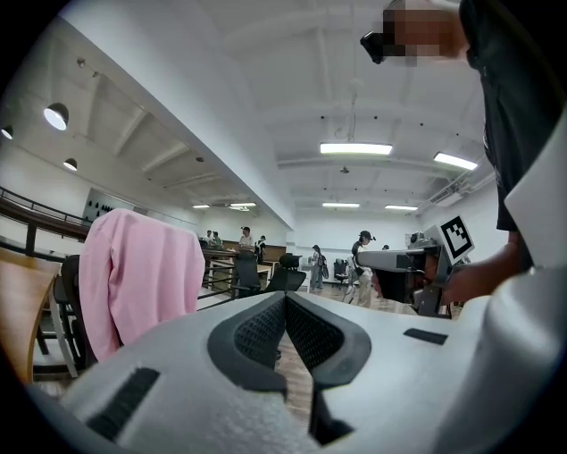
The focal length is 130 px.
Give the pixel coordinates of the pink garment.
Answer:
[140,280]

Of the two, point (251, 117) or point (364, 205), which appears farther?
point (364, 205)

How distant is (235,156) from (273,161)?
65.23 inches

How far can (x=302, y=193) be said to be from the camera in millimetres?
5226

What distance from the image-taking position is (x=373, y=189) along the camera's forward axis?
4.209 meters

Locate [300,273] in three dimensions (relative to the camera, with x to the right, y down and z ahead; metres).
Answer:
(0.196, 0.542, 1.496)

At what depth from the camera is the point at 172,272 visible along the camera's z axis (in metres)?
0.331

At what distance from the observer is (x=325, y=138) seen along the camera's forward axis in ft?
9.061

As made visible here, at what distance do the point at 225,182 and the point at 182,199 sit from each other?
2.922 m

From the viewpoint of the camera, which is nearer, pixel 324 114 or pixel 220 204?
pixel 324 114

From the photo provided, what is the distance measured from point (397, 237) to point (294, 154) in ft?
17.686

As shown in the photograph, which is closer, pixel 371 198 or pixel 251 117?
pixel 251 117

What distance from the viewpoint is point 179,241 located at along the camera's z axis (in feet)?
1.192

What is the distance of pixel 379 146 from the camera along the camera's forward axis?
171.0 cm

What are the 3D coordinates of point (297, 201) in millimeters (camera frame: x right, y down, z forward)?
(606, -1083, 5621)

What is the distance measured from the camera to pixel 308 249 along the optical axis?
5637mm

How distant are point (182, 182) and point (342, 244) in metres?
7.237

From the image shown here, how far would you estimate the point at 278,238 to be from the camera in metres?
5.986
